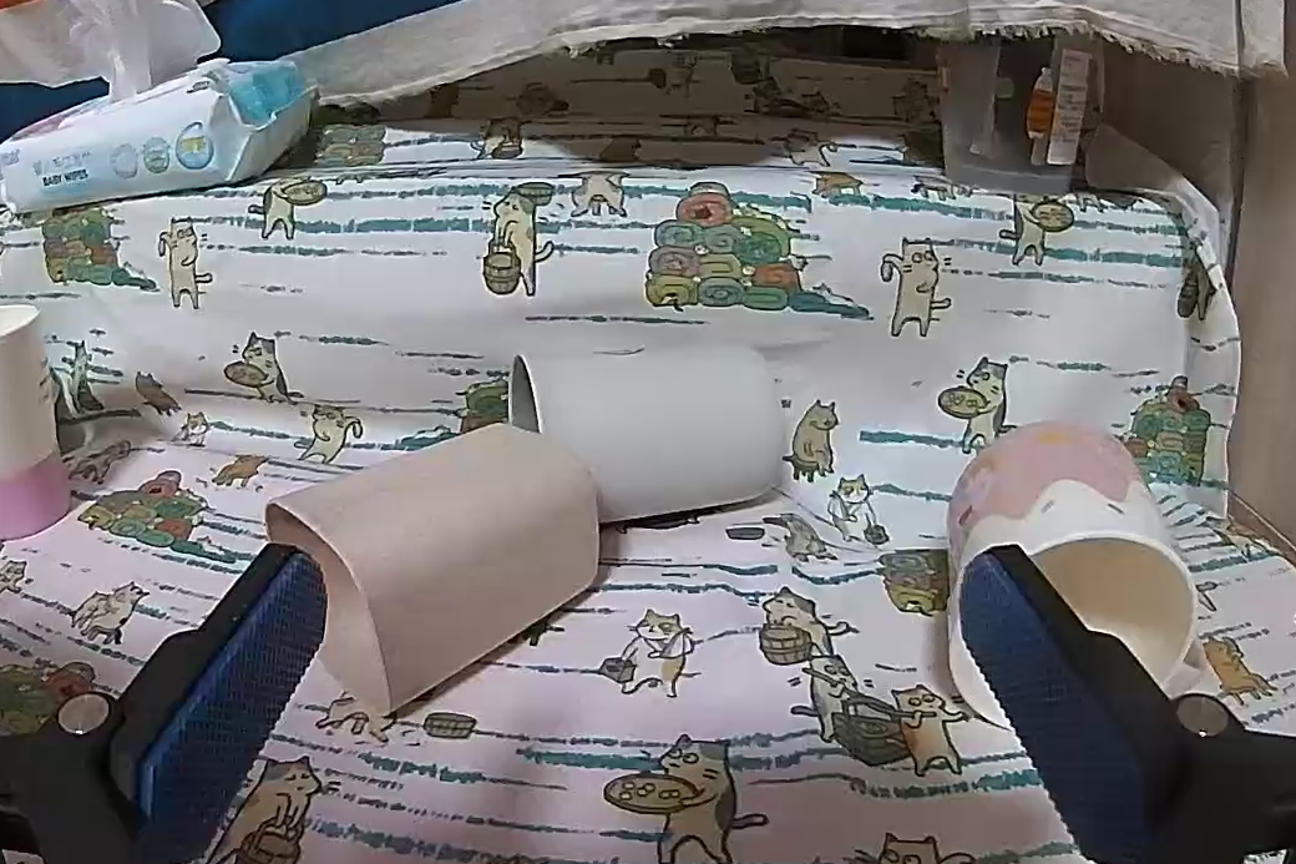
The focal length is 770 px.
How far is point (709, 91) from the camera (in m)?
0.501
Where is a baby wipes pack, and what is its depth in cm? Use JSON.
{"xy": [155, 142], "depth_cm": 35.6}
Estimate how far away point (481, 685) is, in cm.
23.7
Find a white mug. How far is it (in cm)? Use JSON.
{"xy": [653, 429], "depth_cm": 31.3}
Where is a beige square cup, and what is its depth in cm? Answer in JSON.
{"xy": [447, 566], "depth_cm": 22.4}
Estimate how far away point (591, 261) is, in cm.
36.3
